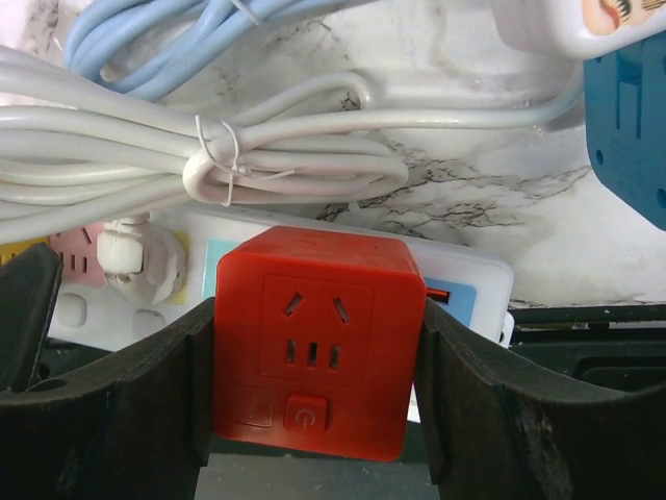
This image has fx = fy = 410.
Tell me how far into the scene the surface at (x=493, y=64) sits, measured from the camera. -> 6.7 in
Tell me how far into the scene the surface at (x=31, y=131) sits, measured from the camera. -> 4.7 in
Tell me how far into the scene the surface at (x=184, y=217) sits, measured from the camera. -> 7.0 in
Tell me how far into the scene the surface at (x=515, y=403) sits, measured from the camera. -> 2.3 in
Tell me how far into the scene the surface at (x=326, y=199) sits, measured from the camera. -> 6.8 in
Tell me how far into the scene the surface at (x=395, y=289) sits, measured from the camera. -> 4.2 in
